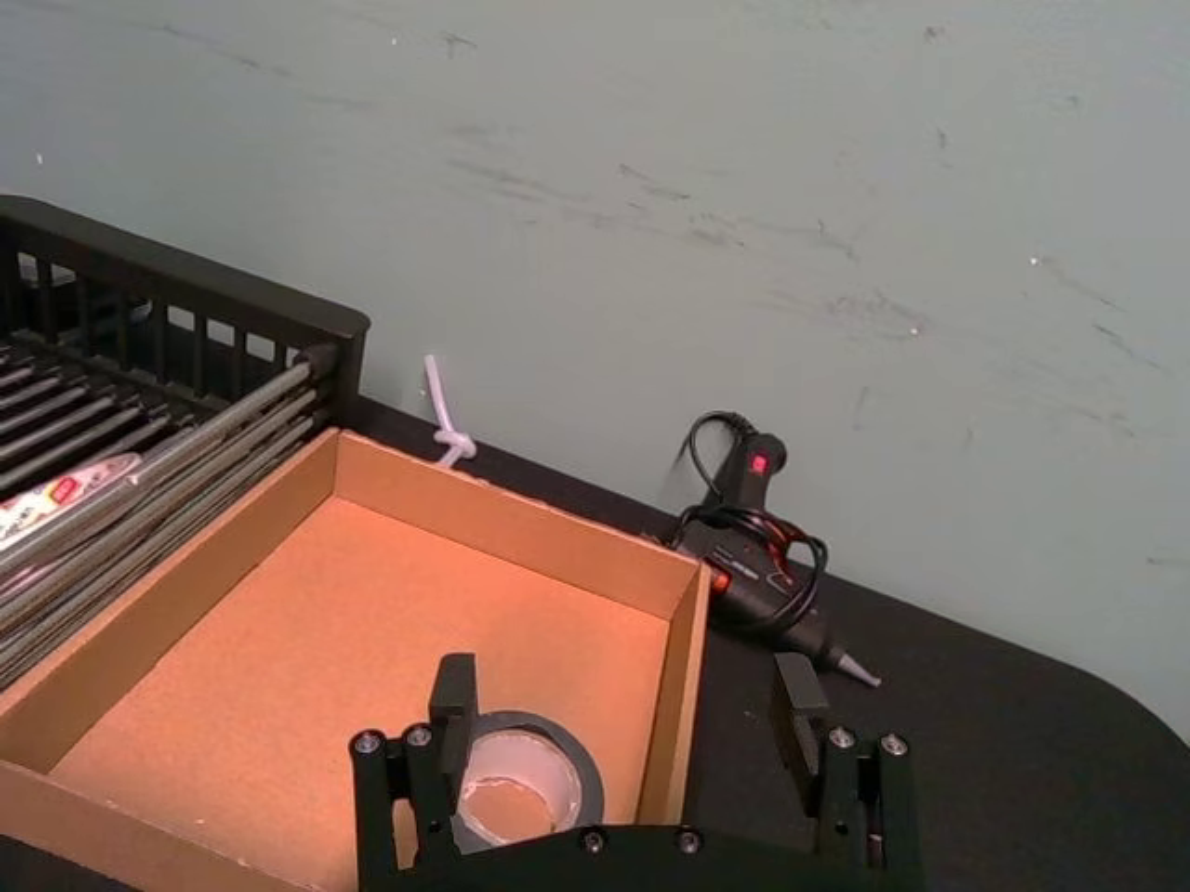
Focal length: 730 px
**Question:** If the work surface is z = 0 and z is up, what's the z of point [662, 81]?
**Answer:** 22.9 cm

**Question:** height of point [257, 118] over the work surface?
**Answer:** 14.8 cm

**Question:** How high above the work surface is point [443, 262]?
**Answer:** 10.2 cm

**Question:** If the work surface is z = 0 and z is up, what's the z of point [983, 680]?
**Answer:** 0.0 cm

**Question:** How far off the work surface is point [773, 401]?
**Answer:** 8.9 cm

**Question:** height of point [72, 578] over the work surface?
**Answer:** 5.8 cm

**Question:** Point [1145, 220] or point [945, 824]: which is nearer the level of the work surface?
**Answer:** Point [945, 824]

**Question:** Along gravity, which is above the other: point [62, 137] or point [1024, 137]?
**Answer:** Point [1024, 137]

